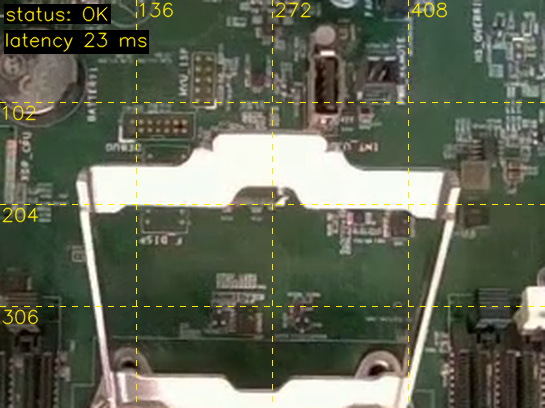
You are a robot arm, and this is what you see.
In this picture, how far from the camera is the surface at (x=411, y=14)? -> 18.0 cm
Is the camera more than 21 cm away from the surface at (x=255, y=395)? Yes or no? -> no
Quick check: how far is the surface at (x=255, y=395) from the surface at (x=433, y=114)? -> 7.5 cm
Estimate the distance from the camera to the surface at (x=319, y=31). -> 16.7 cm
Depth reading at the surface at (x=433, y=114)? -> 17.7 cm
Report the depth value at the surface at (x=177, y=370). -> 16.4 cm
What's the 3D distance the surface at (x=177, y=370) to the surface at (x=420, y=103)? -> 8.2 cm
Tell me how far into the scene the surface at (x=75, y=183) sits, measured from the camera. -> 16.7 cm
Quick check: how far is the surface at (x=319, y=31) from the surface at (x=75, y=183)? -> 6.3 cm
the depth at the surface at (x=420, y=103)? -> 17.7 cm
